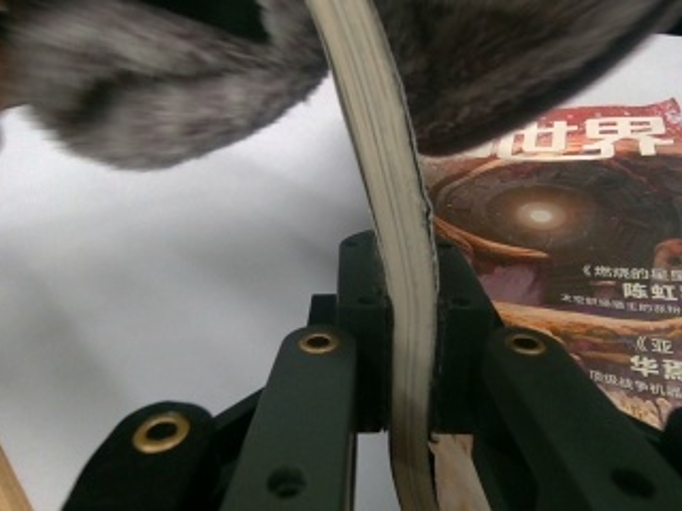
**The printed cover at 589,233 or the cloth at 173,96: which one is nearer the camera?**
cloth

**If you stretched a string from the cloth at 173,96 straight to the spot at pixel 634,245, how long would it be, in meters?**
0.177

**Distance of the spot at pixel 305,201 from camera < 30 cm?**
yes

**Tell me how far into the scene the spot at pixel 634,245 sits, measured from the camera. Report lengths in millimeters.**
182

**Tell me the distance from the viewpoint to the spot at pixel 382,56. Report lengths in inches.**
2.6

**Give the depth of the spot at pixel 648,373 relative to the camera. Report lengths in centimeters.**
14.5

